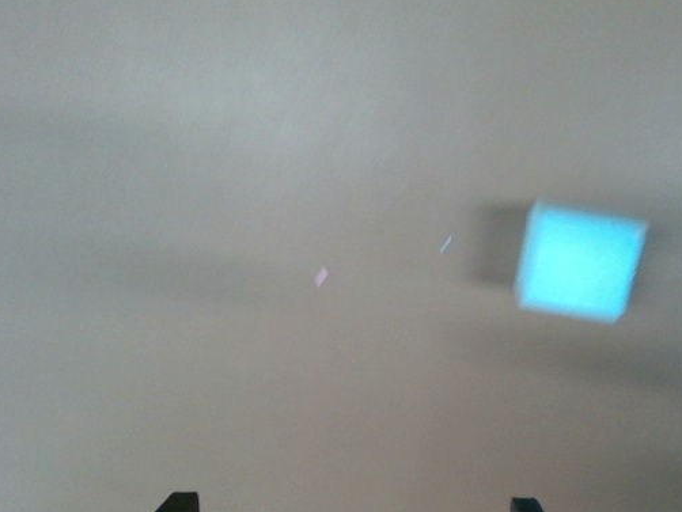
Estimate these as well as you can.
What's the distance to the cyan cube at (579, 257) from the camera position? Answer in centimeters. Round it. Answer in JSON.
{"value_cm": 33}

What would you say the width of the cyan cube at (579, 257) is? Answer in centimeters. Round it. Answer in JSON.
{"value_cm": 7}

